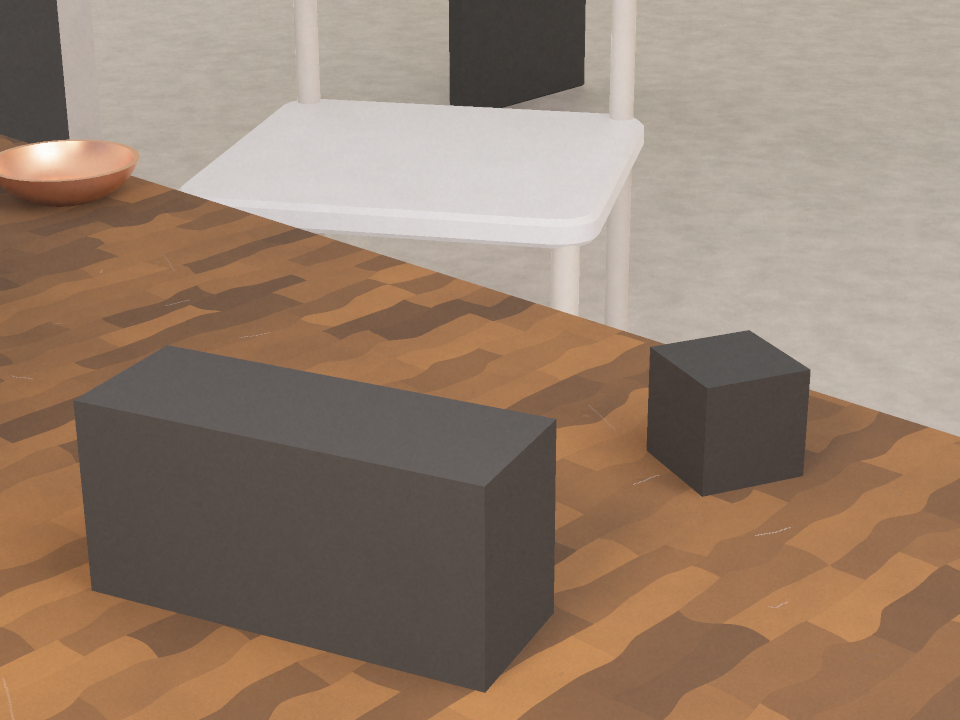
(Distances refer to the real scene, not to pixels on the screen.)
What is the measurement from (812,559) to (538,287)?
2352 millimetres

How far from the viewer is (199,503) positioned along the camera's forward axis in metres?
0.524

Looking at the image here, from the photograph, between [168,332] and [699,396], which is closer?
[699,396]

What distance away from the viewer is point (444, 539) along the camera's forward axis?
0.490 metres

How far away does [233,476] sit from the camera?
515 millimetres

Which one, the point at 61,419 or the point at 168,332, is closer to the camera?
the point at 61,419

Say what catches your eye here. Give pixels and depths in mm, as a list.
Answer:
- block (727,412): 605 mm

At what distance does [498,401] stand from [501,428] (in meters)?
0.176

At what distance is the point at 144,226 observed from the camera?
88.6cm

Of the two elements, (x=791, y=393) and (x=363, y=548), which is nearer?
(x=363, y=548)

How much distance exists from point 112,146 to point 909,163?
2826 mm

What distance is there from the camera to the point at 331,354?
0.732 meters

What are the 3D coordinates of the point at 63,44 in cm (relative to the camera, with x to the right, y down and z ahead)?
(-81.1, -61.4, 352.6)

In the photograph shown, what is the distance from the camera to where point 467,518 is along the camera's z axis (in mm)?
484

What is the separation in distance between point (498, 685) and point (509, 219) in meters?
1.281

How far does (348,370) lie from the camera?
0.717 meters

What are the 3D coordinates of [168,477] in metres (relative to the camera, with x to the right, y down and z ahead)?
(-0.090, 0.034, 0.526)

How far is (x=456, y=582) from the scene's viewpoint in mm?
493
